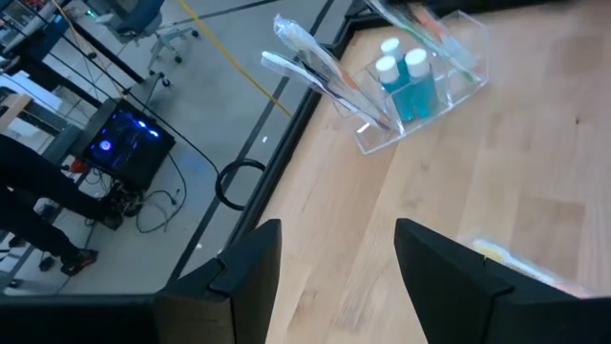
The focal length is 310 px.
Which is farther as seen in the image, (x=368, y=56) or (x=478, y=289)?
(x=368, y=56)

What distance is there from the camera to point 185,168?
216.3 cm

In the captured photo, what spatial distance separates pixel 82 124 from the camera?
7.214 ft

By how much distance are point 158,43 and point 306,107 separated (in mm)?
3643

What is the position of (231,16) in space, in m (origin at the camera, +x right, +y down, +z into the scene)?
(-0.809, -1.676, 3.257)

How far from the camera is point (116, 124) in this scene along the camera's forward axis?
6.931 ft

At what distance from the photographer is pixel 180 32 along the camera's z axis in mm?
3485

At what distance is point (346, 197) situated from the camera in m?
0.40

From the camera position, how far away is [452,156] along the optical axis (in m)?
0.36

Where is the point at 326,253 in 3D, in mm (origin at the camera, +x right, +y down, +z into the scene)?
(23, 94, 369)

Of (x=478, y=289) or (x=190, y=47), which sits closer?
(x=478, y=289)

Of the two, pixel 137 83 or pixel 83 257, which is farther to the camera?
pixel 137 83

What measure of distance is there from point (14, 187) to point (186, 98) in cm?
135.7

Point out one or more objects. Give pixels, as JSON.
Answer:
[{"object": "small clear plastic tumbler", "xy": [418, 91]}]

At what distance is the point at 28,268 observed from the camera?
2420 millimetres

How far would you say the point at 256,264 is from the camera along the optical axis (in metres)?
0.07

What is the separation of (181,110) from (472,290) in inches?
113.72

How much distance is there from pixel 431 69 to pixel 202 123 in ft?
7.44
